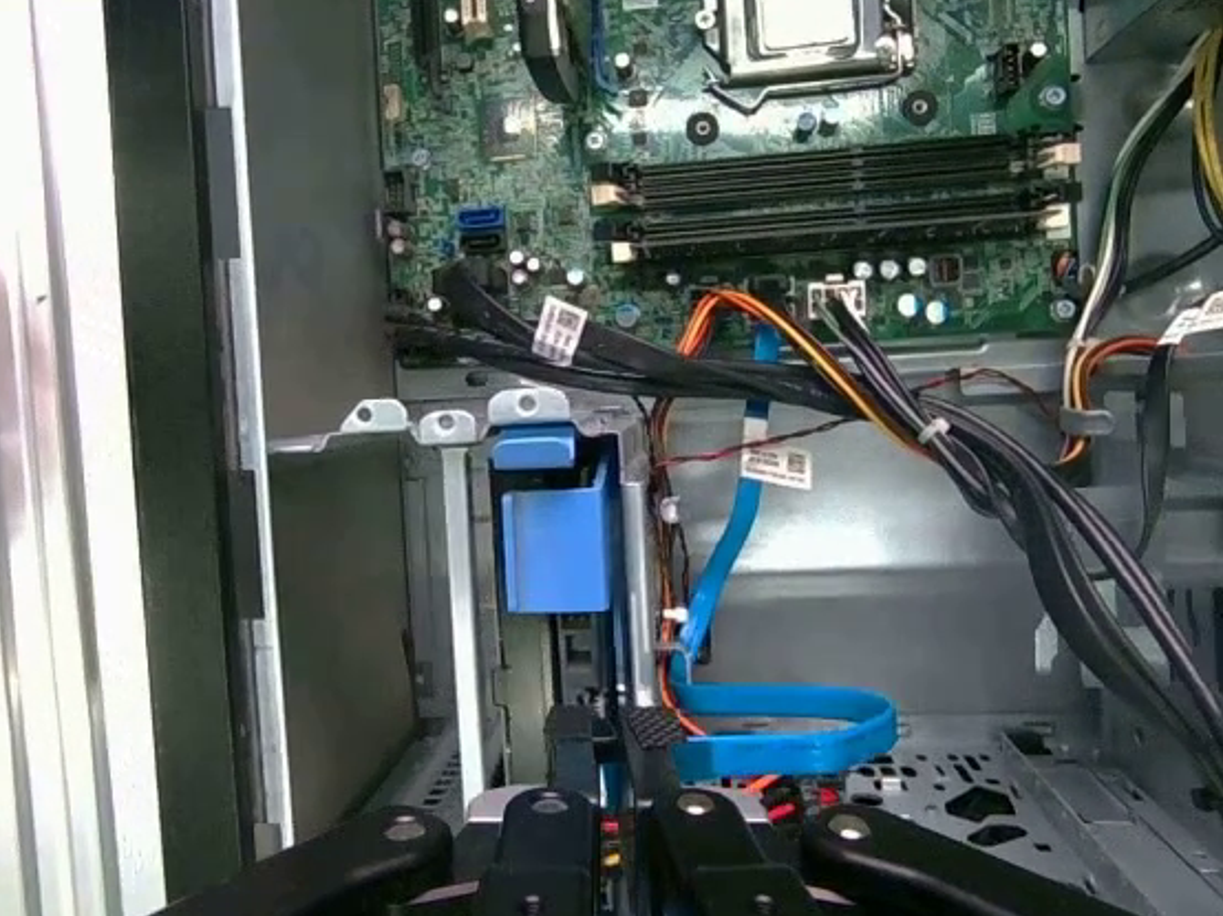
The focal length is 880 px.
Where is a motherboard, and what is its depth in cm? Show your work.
Position in the image: (784, 84)
Edges: (380, 105), (1073, 105)
Size in pixels = 1073 - 380 = 693 px
True size: about 24.5 cm
Depth = focal length * true size / size in pixels = 880 * 24.5 / 693 = 31.1 cm
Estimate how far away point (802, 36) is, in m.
0.304
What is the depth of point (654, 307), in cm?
31.8
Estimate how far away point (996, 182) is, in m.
0.295
